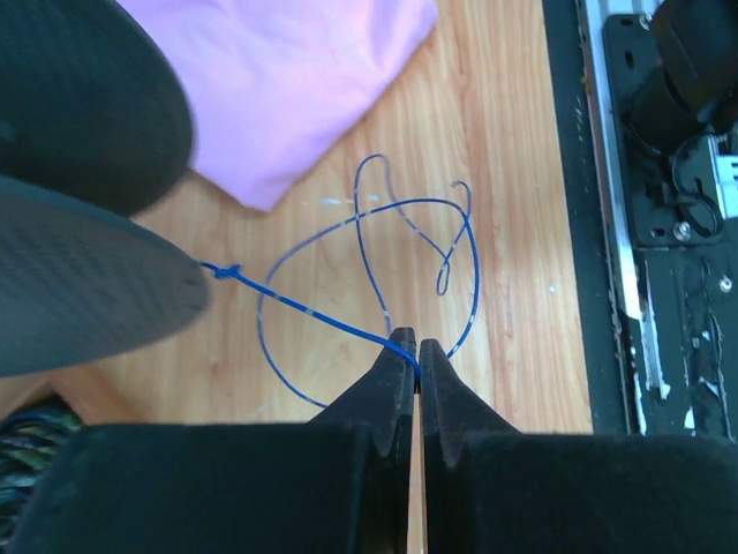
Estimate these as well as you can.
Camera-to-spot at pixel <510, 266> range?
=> about 36.0cm
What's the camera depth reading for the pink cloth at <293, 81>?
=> about 36.7cm
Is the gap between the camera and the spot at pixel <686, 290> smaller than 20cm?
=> no
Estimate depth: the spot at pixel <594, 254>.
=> about 36.6cm
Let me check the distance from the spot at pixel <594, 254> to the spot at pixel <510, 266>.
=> about 6.9cm
